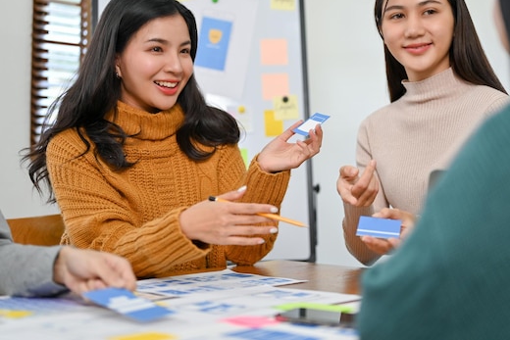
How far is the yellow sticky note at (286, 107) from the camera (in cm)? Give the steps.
Opposite edges: (286, 95), (286, 120)
Physical size ≈ 9.6 cm
Apparent size = 120 − 95 = 25 px
Focal length ≈ 690 px
Depth = focal length × physical size / apparent size = 690 × 9.6 / 25 = 265.0 cm
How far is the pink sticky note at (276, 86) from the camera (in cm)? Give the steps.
Opposite edges: (261, 86), (289, 86)
Physical size ≈ 10.4 cm
Apparent size = 289 − 261 = 28 px
Depth = focal length × physical size / apparent size = 690 × 10.4 / 28 = 256.3 cm
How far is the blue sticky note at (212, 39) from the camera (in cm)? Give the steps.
Opposite edges: (217, 17), (208, 69)
Physical size ≈ 19.6 cm
Apparent size = √((217 − 208)² + (69 − 17)²) = 53 px
Depth = focal length × physical size / apparent size = 690 × 19.6 / 53 = 255.2 cm
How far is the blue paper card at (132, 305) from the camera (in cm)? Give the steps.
Opposite edges: (82, 294), (171, 313)
Physical size ≈ 11.9 cm
Apparent size = √((171 − 82)² + (313 − 294)²) = 91 px
Depth = focal length × physical size / apparent size = 690 × 11.9 / 91 = 90.2 cm
